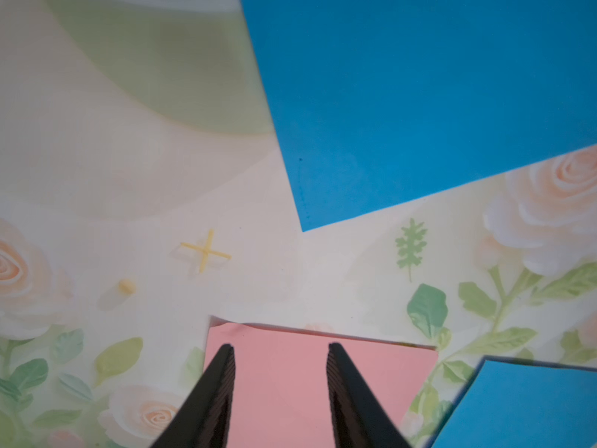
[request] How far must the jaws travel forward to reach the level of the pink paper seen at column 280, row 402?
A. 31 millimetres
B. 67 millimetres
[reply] B.
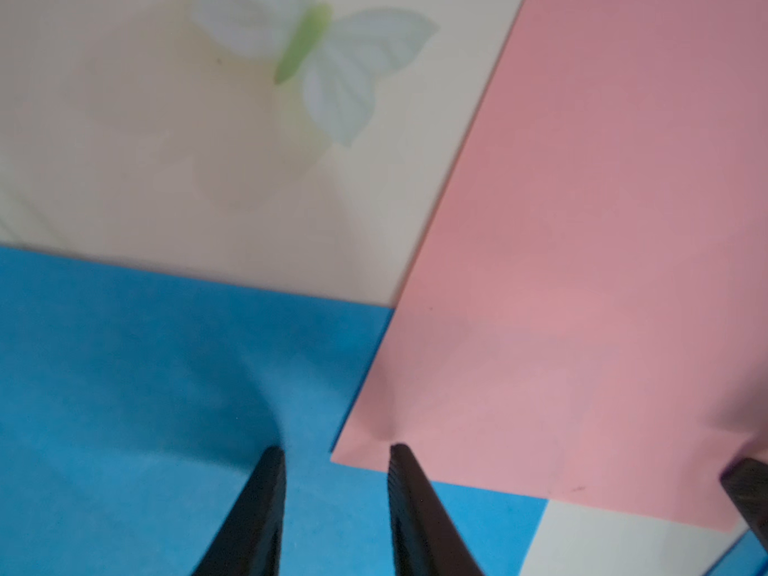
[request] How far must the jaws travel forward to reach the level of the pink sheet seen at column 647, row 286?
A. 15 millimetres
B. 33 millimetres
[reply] B.
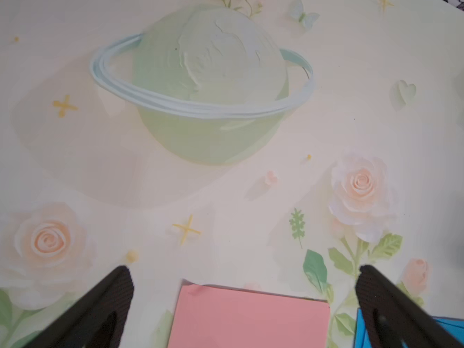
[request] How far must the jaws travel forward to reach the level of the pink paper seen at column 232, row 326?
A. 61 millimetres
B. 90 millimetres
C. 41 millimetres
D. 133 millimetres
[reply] B.
